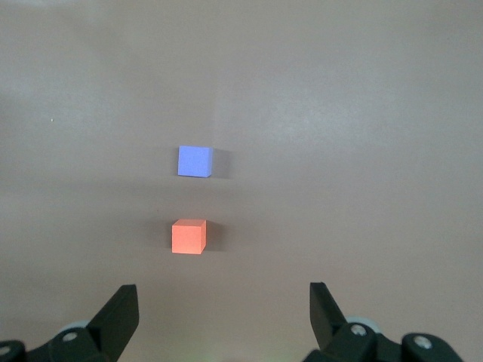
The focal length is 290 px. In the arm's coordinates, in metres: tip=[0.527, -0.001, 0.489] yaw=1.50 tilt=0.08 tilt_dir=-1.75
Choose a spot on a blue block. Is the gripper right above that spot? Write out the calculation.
Blue block: pixel (195, 160)
Where the gripper would land: (254, 185)
Error right in the picture ≈ -0.117 m
Error up in the picture ≈ 0.060 m
Picture right, in the arm's axes = (cos(yaw), sin(yaw)) = (cos(1.50), sin(1.50)) = (0.071, 0.997)
Picture up, in the arm's axes = (-sin(yaw), cos(yaw)) = (-0.997, 0.071)
Move = error right · picture right + error up · picture up = -0.117 · (0.071, 0.997) + 0.060 · (-0.997, 0.071) = (-0.068, -0.112) m
Goal = tip + move = (0.527, -0.001) + (-0.068, -0.112) = (0.459, -0.113) m
Distance to move = √((-0.068)² + (-0.112)²) = 0.131 m
Lined up (within 0.02 m)? 0.131 ≥ 0.02, so no
